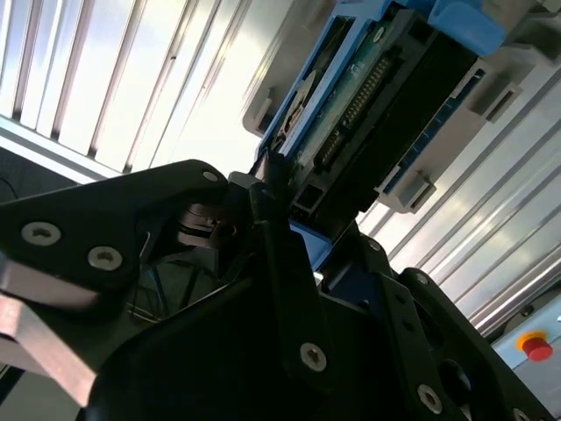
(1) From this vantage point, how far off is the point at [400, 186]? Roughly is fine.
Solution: 37 centimetres
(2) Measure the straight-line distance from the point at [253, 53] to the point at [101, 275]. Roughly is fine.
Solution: 30 centimetres
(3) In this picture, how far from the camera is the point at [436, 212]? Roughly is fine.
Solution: 39 centimetres
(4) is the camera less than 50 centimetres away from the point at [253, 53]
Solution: yep
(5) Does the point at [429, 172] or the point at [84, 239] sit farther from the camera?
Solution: the point at [429, 172]
